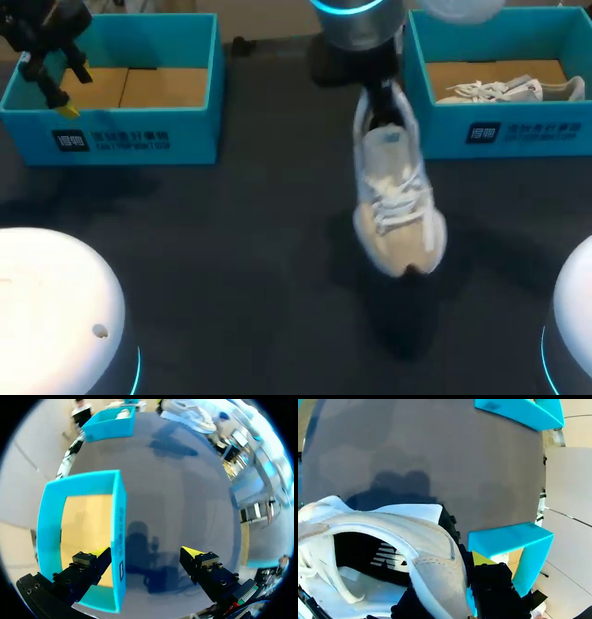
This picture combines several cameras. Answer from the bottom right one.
If you measured straight from point (551, 477) to point (388, 471) with a ruler, what would you get? Answer: 171.5 cm
camera to point (443, 469) distance pls Answer: 33.4 cm
Which is the far one, point (551, 477) or point (429, 486)? Answer: Point (551, 477)
Would point (486, 536) be farther from the viewpoint than point (388, 471)? Answer: Yes
Work out how far point (399, 493) is from point (388, 445). Answer: 13.5 cm
Estimate the distance between the camera and point (388, 445). Answer: 28.5 cm
